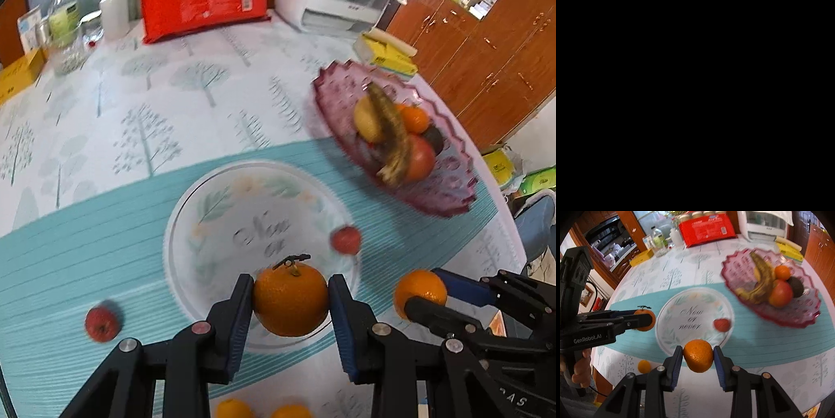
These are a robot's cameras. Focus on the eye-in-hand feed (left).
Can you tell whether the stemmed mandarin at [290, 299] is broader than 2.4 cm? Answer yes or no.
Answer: Yes.
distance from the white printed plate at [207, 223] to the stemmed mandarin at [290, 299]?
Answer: 15.6 cm.
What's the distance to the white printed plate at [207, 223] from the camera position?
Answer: 23.6 cm.
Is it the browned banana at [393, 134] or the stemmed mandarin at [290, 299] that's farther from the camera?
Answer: The browned banana.
